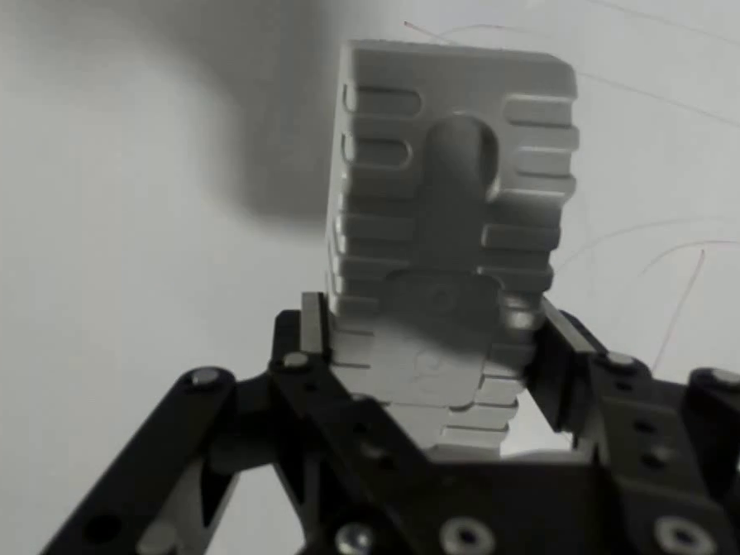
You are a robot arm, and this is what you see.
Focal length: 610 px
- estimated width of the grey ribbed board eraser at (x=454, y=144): 5.4 cm.
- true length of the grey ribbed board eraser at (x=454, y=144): 10.1 cm.
